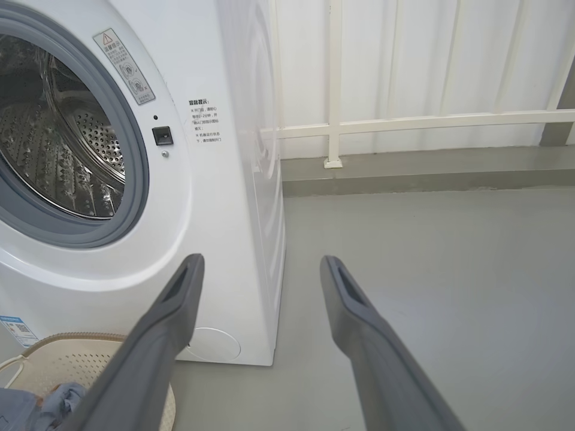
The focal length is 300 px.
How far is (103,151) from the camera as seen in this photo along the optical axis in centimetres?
63.4

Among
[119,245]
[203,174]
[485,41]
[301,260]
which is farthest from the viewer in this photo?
[485,41]

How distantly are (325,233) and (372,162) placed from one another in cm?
43.6

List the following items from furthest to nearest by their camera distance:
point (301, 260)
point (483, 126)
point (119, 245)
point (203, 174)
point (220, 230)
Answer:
point (483, 126) → point (301, 260) → point (119, 245) → point (220, 230) → point (203, 174)

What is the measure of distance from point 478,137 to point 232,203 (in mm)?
1233

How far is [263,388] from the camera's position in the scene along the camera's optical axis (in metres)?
0.540

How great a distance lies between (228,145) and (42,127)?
49.3cm

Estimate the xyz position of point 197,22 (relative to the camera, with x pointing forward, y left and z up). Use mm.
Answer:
(265, 84, 183)

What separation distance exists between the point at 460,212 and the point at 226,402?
0.891 metres

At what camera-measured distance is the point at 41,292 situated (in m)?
0.474

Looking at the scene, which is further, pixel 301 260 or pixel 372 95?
pixel 372 95

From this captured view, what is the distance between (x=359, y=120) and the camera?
1116mm

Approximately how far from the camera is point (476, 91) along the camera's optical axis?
1077 millimetres

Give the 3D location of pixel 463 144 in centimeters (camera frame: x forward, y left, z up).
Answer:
(125.2, -70.5, 28.5)

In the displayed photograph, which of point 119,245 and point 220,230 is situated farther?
point 119,245

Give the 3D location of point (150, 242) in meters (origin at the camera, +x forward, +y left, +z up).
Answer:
(0.427, 0.208, -0.041)

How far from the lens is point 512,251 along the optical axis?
83.1 centimetres

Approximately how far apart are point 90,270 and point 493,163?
4.263 feet

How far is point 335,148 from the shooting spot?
3.708 feet

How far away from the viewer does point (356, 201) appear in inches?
43.77

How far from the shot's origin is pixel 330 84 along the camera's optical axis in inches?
39.86

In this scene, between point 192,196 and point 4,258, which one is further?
point 4,258

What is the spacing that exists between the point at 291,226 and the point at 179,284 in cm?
90.9
